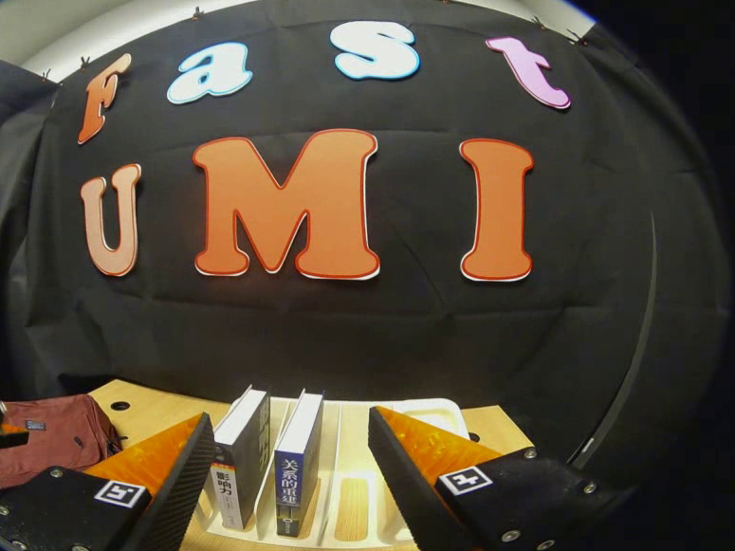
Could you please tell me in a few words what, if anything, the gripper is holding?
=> Nothing, its jaws are open
Estimate depth: the schoolbag at (x=62, y=435).
=> Approx. 24.6 cm
What's the depth of point (x=313, y=413) in this frame?
=> Approx. 31.1 cm
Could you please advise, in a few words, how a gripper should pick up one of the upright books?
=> Grip both covers gently, lift straight up
distance camera point (x=47, y=418)
=> Approx. 25.3 cm
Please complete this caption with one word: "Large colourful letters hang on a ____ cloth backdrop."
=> Black
